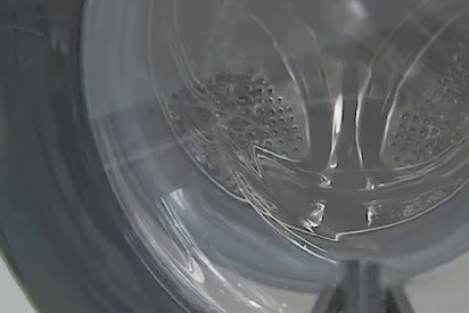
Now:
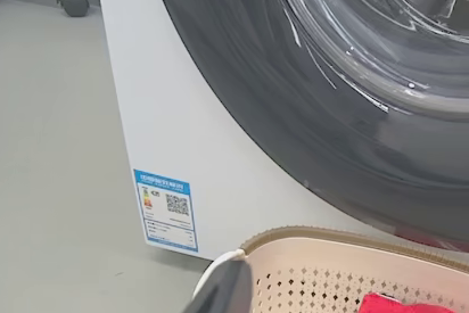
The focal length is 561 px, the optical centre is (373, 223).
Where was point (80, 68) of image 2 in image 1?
out of view
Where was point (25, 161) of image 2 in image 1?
out of view
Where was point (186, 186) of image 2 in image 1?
out of view
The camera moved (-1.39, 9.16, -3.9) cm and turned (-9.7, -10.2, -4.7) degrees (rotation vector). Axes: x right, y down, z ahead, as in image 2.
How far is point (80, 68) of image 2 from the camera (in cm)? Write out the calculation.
In image 1: out of view, so can't triangulate
Estimated depth ~ 97.1 cm
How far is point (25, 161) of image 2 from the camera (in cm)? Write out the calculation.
In image 1: out of view, so can't triangulate
Estimated depth ~ 76.9 cm
